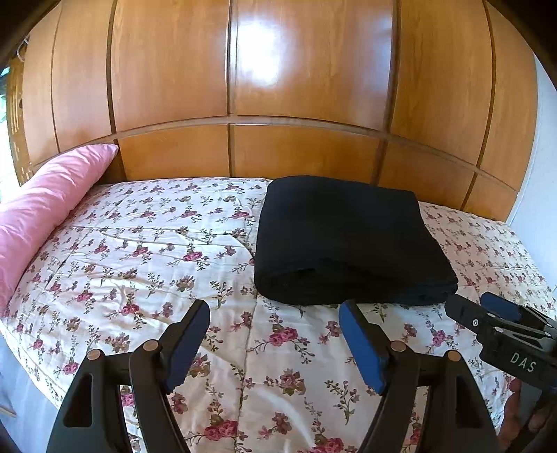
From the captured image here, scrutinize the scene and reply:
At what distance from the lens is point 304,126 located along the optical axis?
1.498 feet

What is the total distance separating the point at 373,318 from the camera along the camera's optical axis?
0.225 m

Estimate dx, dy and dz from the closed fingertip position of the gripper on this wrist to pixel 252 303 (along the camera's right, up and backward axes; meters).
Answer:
(-0.024, -0.036, -0.111)

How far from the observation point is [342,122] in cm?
43.7

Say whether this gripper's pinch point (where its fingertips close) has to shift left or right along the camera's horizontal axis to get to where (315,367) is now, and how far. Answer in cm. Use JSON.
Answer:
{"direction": "right", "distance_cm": 4.1}

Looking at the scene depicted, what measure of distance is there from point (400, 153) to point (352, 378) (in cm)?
53.3

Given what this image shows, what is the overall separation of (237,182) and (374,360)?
0.485 m

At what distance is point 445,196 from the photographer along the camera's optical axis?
503 mm

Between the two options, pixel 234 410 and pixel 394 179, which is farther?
pixel 394 179

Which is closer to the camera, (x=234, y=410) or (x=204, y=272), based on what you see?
(x=234, y=410)

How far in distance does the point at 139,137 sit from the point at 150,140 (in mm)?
45

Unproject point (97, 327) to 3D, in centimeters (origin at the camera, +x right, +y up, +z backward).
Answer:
(-22.6, -10.9, -19.0)

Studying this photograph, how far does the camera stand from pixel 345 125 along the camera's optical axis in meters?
0.442

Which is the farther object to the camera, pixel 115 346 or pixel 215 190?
pixel 215 190

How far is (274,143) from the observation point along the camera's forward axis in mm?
490

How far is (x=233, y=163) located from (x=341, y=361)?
504 mm

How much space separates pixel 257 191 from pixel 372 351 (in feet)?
1.379

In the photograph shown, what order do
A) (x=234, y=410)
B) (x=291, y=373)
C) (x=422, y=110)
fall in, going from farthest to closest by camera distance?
(x=422, y=110) → (x=291, y=373) → (x=234, y=410)

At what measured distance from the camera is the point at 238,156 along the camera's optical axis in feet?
1.699

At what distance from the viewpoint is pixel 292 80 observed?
0.387 metres

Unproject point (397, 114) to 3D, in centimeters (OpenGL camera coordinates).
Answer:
(30.7, 31.6, -39.6)

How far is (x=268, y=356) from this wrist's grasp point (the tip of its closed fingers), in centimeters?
9.7

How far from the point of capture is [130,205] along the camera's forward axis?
0.421m

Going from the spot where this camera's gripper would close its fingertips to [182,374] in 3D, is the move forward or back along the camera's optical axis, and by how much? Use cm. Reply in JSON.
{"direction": "back", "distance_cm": 6.1}

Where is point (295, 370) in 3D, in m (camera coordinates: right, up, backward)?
(0.020, -0.122, -0.178)

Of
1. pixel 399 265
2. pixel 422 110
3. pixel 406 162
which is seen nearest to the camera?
pixel 399 265

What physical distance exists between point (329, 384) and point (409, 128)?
572 millimetres
